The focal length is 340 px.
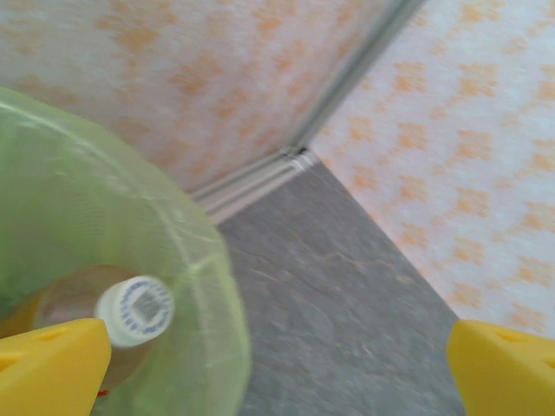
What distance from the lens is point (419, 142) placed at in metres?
0.563

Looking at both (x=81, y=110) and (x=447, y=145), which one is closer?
(x=81, y=110)

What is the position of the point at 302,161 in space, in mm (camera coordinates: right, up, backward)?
(57, 93, -670)

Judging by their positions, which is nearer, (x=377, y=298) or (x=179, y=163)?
(x=179, y=163)

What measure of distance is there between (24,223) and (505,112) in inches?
22.17

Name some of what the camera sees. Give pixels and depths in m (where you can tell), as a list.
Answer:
- green-lined bin [204, 269]: 0.163 m
- white-capped bottle [135, 309]

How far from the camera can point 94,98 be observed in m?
0.263

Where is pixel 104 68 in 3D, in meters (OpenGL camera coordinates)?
(-0.123, 0.102, -0.246)

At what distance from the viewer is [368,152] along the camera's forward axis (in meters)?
0.631

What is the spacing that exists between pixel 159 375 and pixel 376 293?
1.542 ft

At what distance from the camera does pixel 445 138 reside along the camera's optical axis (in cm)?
53.3

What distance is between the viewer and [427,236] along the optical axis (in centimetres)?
62.4

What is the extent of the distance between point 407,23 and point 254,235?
1.273ft

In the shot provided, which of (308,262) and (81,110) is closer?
(81,110)

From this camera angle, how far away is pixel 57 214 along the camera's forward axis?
215 millimetres

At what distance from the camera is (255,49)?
35.3 cm

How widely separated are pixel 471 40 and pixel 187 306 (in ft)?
1.669

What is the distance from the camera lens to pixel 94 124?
0.180 meters
